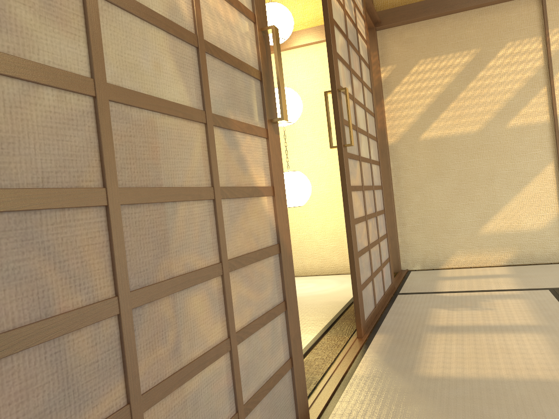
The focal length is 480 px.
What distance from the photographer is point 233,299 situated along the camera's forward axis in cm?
120

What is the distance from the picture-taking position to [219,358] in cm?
109

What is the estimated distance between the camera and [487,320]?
254 cm

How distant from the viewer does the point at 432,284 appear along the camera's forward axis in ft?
12.0

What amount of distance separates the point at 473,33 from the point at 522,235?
1796mm

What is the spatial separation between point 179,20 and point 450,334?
6.46 ft

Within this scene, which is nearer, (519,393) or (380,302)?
(519,393)

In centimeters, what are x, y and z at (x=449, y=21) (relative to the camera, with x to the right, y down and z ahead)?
(149, -166, 426)

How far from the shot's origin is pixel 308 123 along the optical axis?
15.5ft

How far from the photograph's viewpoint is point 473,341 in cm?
223

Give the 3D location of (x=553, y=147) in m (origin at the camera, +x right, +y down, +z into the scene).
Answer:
(2.28, -0.52, 4.02)

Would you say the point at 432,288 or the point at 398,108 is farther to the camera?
the point at 398,108

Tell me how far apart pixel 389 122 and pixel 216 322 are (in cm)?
372

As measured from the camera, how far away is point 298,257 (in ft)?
15.8

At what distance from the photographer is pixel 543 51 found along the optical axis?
4.01 m

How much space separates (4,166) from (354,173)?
2.24 meters

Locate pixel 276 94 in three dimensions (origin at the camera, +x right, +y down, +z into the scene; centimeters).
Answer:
(-2, -96, 401)

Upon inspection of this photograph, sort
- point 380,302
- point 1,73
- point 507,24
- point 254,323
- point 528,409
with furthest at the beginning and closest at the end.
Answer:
point 507,24 > point 380,302 > point 528,409 > point 254,323 > point 1,73

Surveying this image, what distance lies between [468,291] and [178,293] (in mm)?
2761

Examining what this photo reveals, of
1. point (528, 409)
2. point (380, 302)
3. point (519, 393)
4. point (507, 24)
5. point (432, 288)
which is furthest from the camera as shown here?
point (507, 24)

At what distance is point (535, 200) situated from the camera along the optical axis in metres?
4.09

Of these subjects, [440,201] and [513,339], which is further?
[440,201]

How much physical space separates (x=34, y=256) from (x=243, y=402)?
0.72 metres
